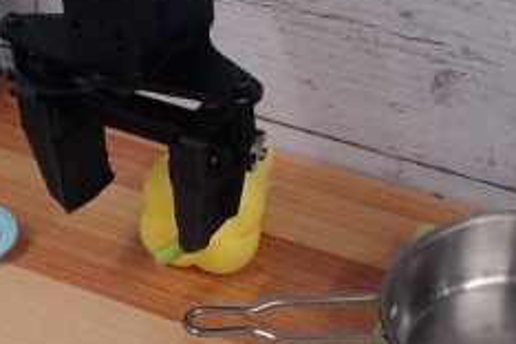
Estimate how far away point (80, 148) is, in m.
0.479
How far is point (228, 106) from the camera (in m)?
0.429
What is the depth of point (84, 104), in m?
0.457
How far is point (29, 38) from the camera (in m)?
0.449
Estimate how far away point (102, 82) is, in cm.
43.1
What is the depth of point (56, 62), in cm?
45.7
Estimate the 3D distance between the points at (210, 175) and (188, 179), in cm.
0.9
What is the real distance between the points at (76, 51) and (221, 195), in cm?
7.0
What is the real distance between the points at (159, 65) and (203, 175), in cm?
3.8
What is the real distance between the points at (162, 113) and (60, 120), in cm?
4.1
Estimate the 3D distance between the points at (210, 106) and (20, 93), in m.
0.070
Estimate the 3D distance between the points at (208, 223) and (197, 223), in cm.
0.4
